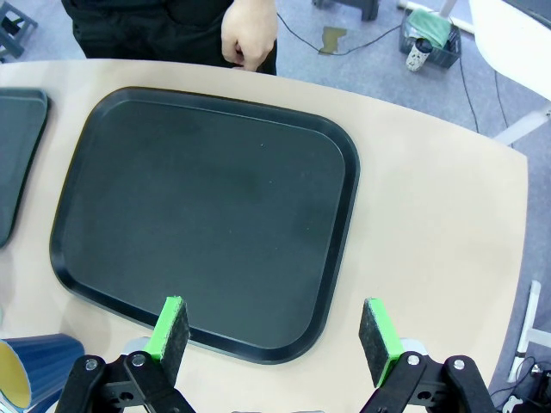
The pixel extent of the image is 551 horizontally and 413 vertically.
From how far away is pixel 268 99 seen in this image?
0.348 m

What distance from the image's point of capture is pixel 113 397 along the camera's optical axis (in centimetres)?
8.3

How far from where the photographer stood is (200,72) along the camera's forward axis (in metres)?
0.362

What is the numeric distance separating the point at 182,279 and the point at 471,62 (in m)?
1.722

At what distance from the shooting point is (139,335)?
31.7 centimetres

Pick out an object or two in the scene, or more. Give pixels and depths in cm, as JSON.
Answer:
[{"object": "blue mug", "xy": [35, 370], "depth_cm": 21.5}]

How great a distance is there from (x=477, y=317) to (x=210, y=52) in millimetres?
528

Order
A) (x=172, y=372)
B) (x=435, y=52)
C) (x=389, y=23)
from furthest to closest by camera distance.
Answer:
(x=389, y=23) > (x=435, y=52) > (x=172, y=372)

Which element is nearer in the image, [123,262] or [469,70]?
[123,262]

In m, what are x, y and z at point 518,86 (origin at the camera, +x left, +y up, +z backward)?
(-1.350, 0.711, -1.243)

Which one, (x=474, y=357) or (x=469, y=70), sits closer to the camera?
(x=474, y=357)

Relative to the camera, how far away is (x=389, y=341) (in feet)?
0.325

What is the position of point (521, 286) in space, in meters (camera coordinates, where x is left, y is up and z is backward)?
(-1.148, -0.341, -1.105)

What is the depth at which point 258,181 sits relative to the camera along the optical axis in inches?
13.00

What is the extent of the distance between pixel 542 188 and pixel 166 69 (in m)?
1.690

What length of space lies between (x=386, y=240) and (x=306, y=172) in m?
0.113

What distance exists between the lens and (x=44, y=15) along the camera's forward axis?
1572mm

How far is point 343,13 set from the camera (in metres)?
1.363
